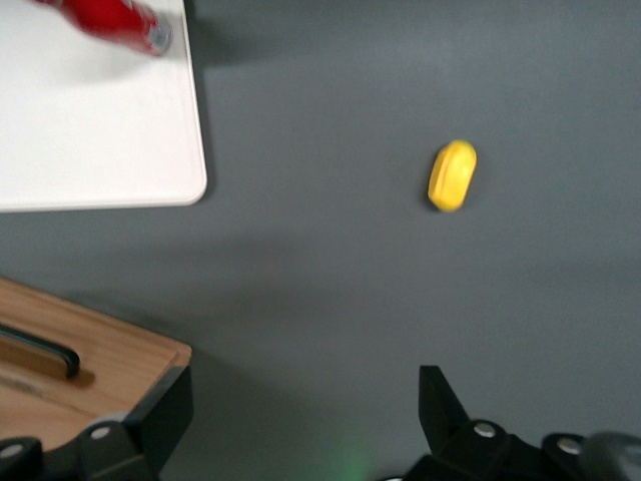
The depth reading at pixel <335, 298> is 53.7 cm.
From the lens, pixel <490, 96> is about 45.2 cm away.
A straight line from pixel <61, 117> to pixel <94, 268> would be 20.2 cm long.
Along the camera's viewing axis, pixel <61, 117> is 47.9 cm out.
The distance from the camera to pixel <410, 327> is 54.6 cm.
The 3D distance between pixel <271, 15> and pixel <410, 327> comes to 43.4 cm.
